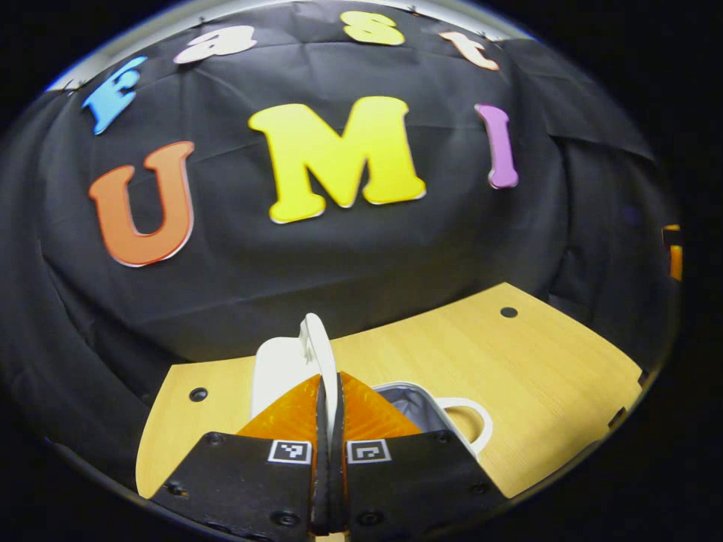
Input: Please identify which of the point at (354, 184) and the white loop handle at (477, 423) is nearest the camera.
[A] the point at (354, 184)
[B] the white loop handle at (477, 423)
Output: [B] the white loop handle at (477, 423)
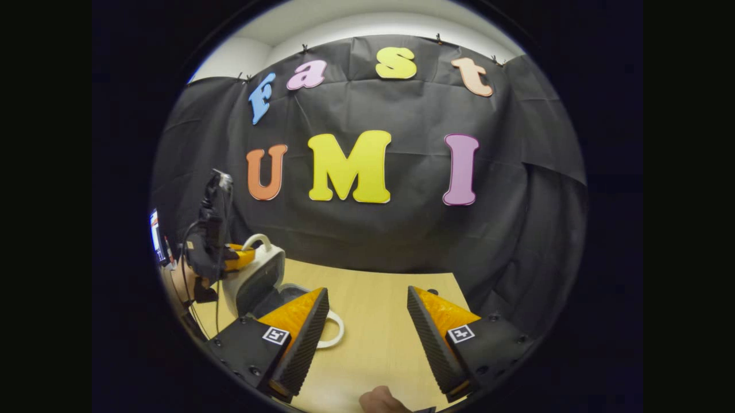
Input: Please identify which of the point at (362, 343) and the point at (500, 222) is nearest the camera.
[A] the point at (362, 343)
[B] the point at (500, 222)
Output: [A] the point at (362, 343)
